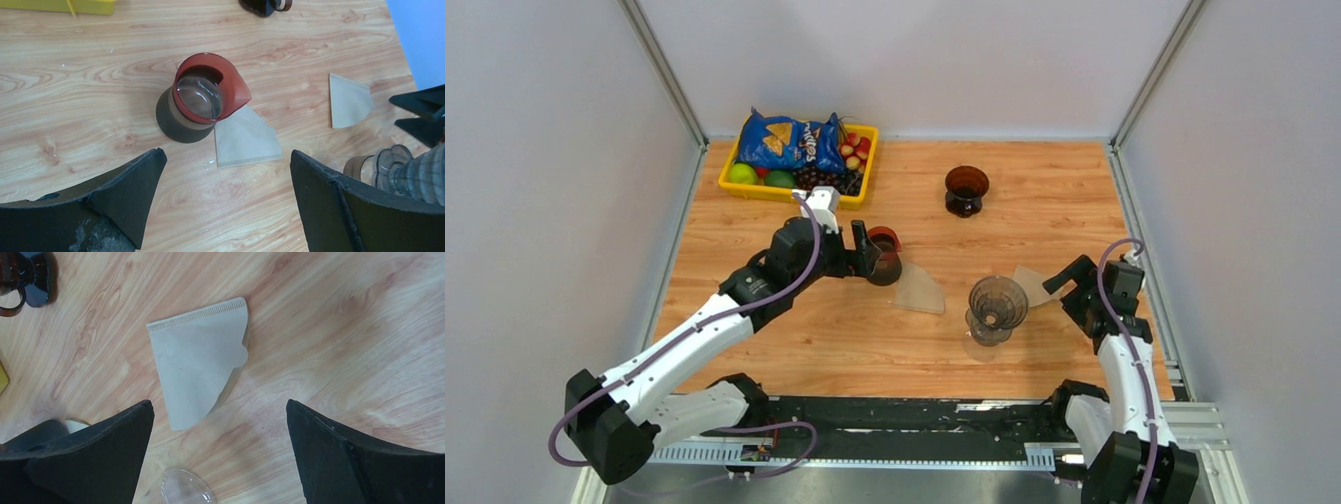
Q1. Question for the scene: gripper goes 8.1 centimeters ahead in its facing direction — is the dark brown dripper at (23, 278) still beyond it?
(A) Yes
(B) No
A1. (A)

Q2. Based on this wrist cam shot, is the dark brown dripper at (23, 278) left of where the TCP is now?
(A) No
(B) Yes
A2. (B)

